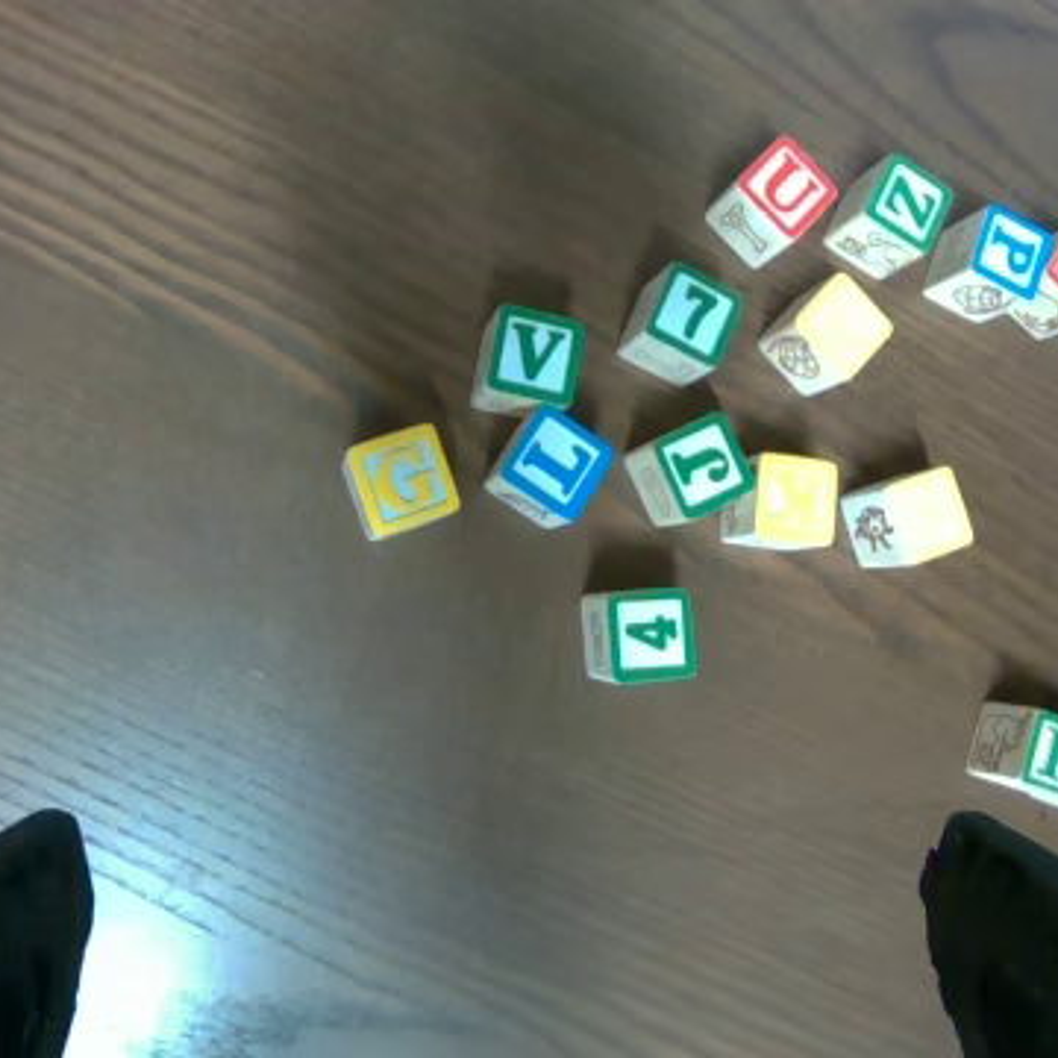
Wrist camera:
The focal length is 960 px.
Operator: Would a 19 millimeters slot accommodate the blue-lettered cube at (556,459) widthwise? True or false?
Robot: False
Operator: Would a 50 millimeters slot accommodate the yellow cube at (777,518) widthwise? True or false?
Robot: True
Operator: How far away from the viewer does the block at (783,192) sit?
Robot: It's 346 millimeters away.
